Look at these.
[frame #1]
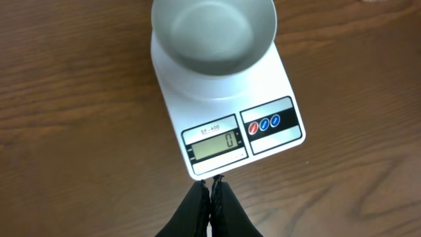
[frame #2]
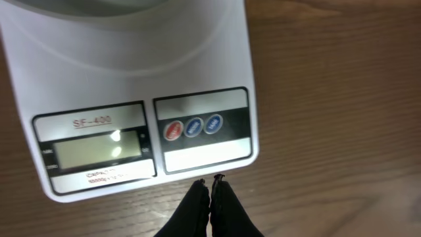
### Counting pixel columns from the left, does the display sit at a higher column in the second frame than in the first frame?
no

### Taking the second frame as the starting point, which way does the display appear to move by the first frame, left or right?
right

